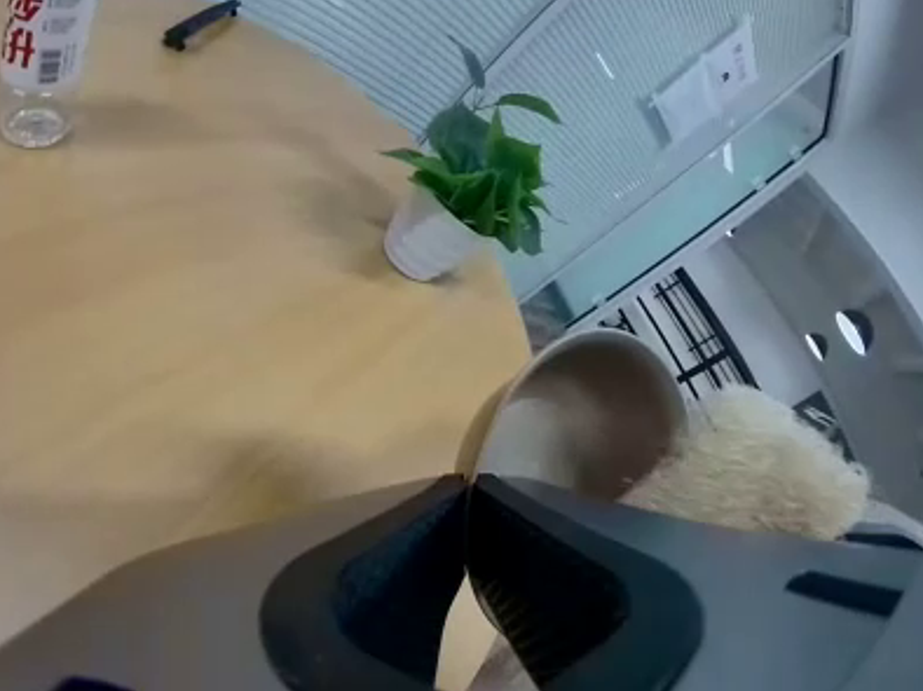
**Question:** Grasp planning: width of the white pot at (429,242)? (in m)
**Answer:** 0.087 metres.

**Question:** Estimate the distance between the camera and the white pot at (429,242). (in m)
**Answer:** 0.353 metres.

